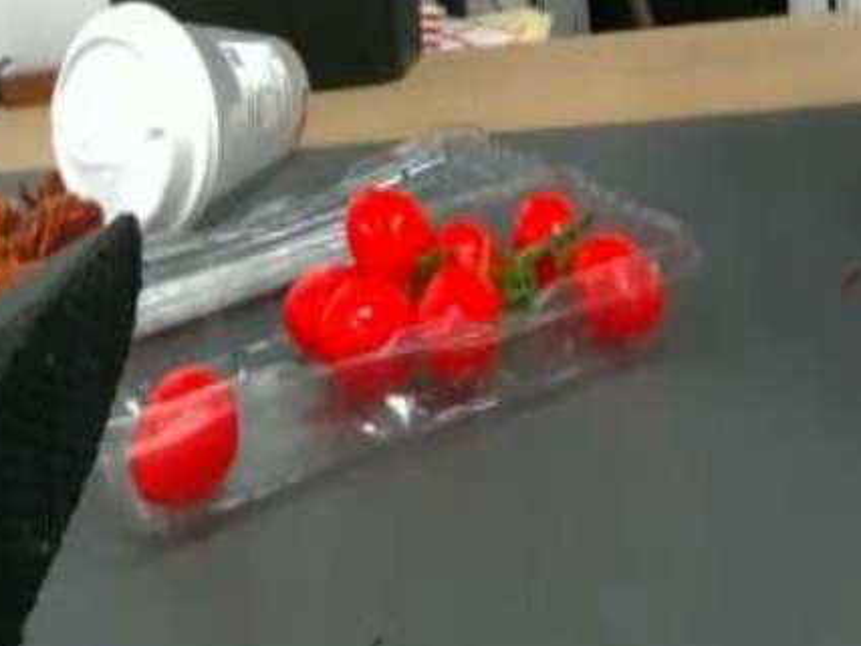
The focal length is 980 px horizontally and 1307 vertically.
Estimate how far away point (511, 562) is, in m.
0.250
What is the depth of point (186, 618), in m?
0.250
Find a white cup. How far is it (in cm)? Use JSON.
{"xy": [174, 114], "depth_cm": 45.9}
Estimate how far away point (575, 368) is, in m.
0.325
